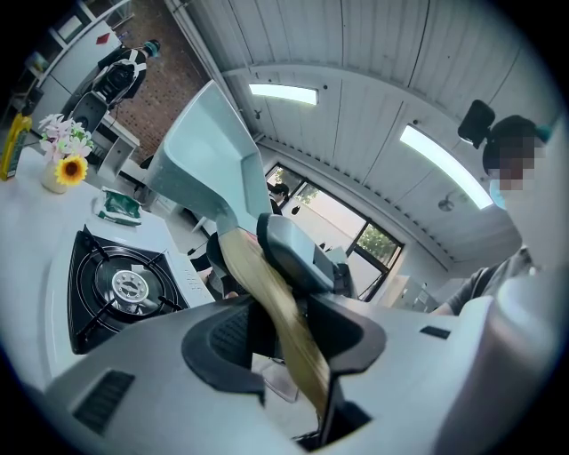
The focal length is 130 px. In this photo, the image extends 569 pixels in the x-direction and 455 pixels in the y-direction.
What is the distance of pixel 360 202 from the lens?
8.601 ft

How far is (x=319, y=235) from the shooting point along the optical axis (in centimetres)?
294.5

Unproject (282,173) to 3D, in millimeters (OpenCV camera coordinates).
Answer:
(-47, -1486, 3518)

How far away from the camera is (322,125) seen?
206.9 centimetres

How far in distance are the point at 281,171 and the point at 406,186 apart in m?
2.929

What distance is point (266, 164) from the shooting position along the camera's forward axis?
3.364 m

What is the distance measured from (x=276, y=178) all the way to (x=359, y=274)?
3110 mm

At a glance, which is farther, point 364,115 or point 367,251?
point 367,251

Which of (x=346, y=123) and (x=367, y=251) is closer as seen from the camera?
(x=346, y=123)

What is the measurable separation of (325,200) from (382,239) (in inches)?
62.79

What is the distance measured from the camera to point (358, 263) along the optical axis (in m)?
2.630

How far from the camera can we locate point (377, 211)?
2504mm

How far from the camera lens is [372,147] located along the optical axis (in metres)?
1.765

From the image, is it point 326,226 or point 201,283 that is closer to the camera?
point 201,283

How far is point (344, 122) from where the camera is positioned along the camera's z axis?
171.3cm

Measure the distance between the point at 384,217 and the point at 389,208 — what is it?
219mm

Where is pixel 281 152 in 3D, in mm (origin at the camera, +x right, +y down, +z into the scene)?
(-68, -1997, 3266)

